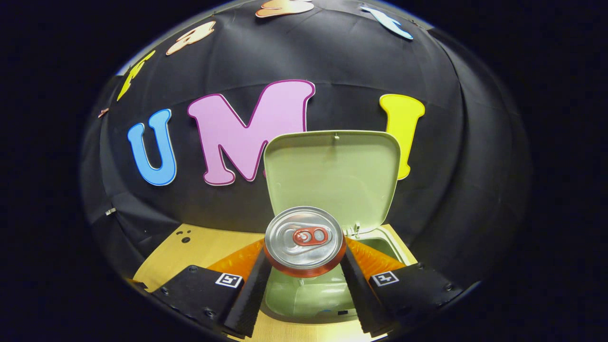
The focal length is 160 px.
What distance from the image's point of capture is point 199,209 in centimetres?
50.3

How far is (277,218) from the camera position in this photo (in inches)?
4.19

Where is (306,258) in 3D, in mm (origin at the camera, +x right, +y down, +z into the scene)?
(2, 61, 86)

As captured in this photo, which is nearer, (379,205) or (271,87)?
(379,205)

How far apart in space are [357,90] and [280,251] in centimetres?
37.8

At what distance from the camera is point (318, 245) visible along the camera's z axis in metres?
0.09

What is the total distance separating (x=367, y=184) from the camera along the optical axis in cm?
20.3

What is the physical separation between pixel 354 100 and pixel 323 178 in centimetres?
24.8

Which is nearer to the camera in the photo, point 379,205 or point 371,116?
point 379,205

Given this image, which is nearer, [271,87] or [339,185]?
[339,185]

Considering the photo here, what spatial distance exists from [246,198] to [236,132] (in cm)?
23.6

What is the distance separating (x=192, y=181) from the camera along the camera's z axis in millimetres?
419

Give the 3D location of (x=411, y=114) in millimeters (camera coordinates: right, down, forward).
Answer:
(294, -190, 309)

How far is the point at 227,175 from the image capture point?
406 mm

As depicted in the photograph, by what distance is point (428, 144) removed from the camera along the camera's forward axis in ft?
1.16

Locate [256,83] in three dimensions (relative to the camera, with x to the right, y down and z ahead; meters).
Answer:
(-0.111, -0.245, 0.286)

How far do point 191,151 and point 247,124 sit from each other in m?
0.21

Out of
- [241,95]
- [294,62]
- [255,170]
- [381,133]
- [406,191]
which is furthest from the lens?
[406,191]

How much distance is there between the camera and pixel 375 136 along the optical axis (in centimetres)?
17.4

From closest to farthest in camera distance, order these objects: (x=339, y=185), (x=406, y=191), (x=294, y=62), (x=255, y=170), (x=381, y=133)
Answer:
1. (x=381, y=133)
2. (x=339, y=185)
3. (x=294, y=62)
4. (x=255, y=170)
5. (x=406, y=191)

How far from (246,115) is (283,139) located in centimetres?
21.3

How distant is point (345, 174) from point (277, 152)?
9.3 centimetres

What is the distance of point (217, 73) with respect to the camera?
0.26 meters
